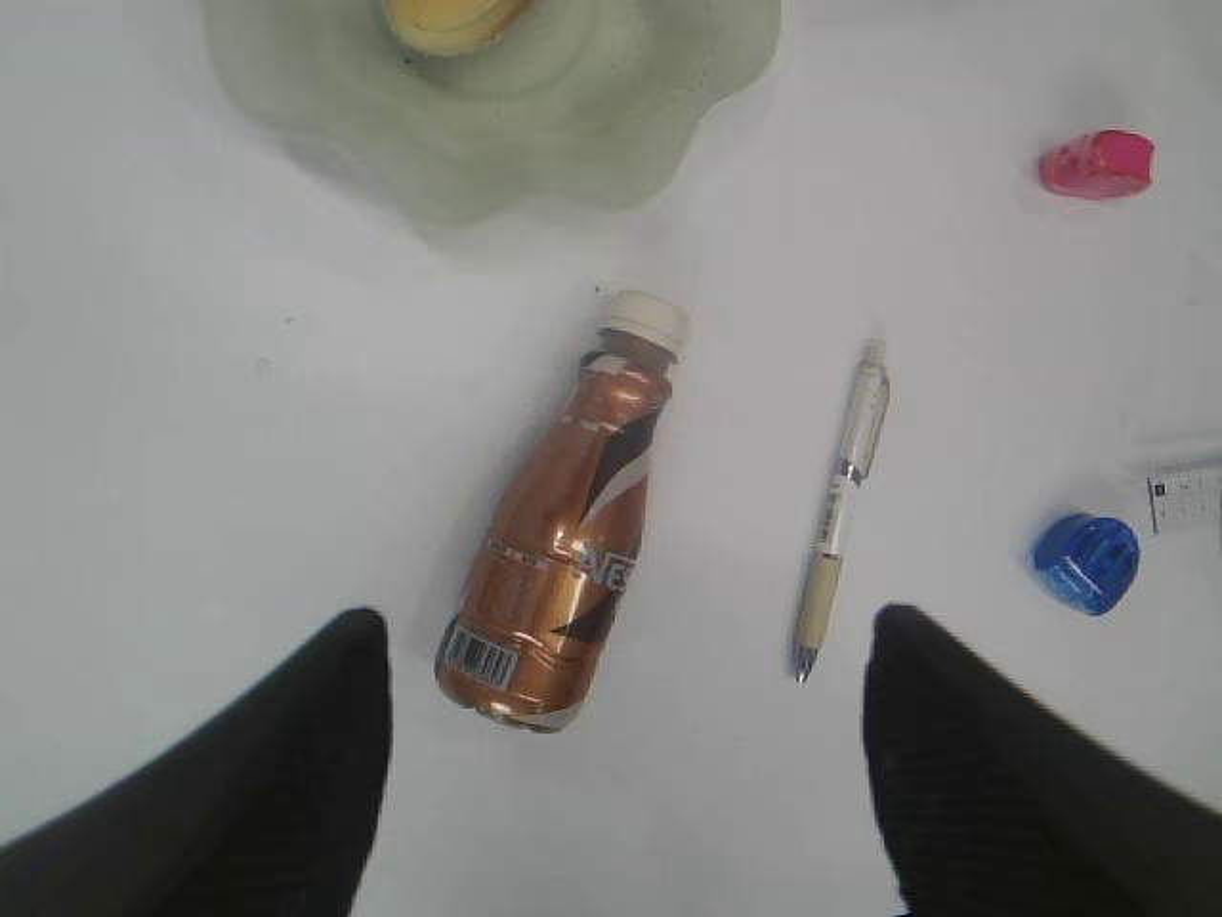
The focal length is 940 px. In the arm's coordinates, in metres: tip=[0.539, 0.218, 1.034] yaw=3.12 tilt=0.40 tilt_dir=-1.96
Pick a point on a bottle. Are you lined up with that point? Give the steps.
Bottle: pixel (520, 650)
Going straight down, the gripper lands at: (529, 519)
Gap right in the image ≈ -0.004 m
Gap up in the image ≈ -0.045 m
Image right, in the arm's axes = (cos(yaw), sin(yaw)) = (cos(3.12), sin(3.12)) = (-1.000, 0.022)
Image up, in the arm's axes = (-sin(yaw), cos(yaw)) = (-0.022, -1.000)
Move = gap right * image right + gap up * image up = -0.004 * (-1.000, 0.022) + (-0.045) * (-0.022, -1.000) = (0.005, 0.045) m
Goal = tip + move = (0.539, 0.218) + (0.005, 0.045) = (0.544, 0.263) m
Distance to move = sqrt(0.005^2 + 0.045^2) = 0.045 m
Lined up (within 0.02 m)? 0.045 >= 0.02, so no
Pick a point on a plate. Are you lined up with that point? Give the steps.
Plate: pixel (583, 106)
Going straight down, the gripper lands at: (529, 519)
Gap right in the image ≈ 0.023 m
Gap up in the image ≈ 0.166 m
Image right, in the arm's axes = (cos(yaw), sin(yaw)) = (cos(3.12), sin(3.12)) = (-1.000, 0.022)
Image up, in the arm's axes = (-sin(yaw), cos(yaw)) = (-0.022, -1.000)
Move = gap right * image right + gap up * image up = 0.023 * (-1.000, 0.022) + 0.166 * (-0.022, -1.000) = (-0.027, -0.165) m
Goal = tip + move = (0.539, 0.218) + (-0.027, -0.165) = (0.512, 0.053) m
Distance to move = sqrt((-0.027)^2 + (-0.165)^2) = 0.167 m
Lined up (within 0.02 m)? 0.167 >= 0.02, so no
